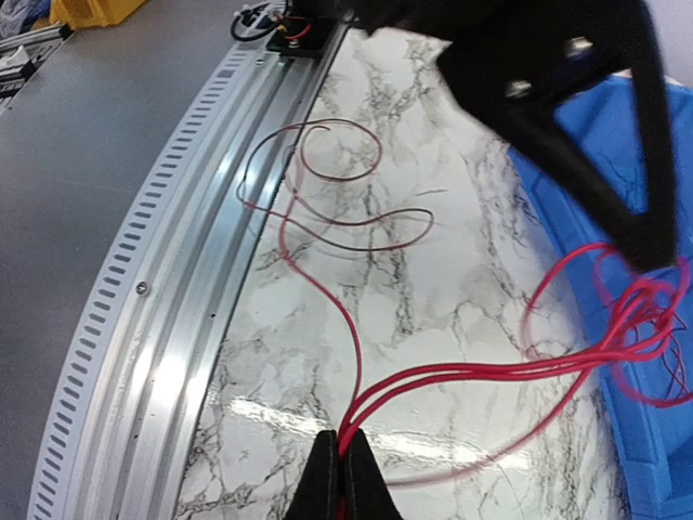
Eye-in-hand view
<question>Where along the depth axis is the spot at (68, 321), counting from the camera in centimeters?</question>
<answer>24.9 cm</answer>
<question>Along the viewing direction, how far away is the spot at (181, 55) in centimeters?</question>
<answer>39.7 cm</answer>
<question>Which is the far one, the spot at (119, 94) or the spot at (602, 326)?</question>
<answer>the spot at (119, 94)</answer>
